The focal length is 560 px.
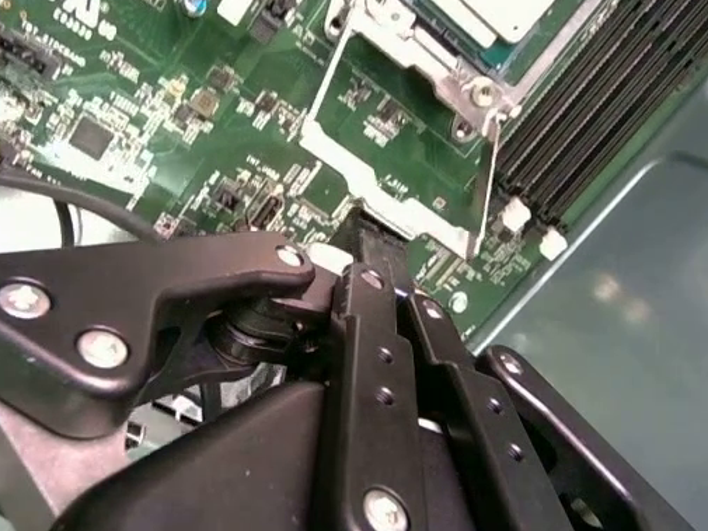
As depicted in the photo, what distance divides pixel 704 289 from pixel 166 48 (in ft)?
0.580

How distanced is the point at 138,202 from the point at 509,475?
150 millimetres

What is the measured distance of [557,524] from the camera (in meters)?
0.077

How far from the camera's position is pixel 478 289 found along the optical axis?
0.226 meters

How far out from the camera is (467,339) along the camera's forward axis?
23.6 centimetres

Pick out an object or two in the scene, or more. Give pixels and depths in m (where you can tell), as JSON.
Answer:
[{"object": "green motherboard", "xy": [91, 81], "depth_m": 0.166}, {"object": "square window", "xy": [391, 195]}]

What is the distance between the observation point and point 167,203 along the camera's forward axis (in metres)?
0.187

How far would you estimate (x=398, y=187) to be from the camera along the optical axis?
0.658 feet

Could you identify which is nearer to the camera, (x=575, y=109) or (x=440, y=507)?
(x=440, y=507)

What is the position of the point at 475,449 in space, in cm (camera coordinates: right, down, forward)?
(1.9, 2.9, 8.7)

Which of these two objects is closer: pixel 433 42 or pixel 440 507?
pixel 440 507

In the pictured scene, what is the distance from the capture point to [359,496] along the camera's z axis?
65 millimetres

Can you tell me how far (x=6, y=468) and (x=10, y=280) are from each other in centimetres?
2.4

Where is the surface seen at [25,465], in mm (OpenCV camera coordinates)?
(-37, 23, 61)

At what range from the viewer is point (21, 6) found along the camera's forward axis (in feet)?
0.506

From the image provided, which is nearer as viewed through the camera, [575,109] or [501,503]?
[501,503]

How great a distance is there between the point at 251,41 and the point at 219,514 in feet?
0.485

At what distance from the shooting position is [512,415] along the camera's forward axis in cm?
10.0
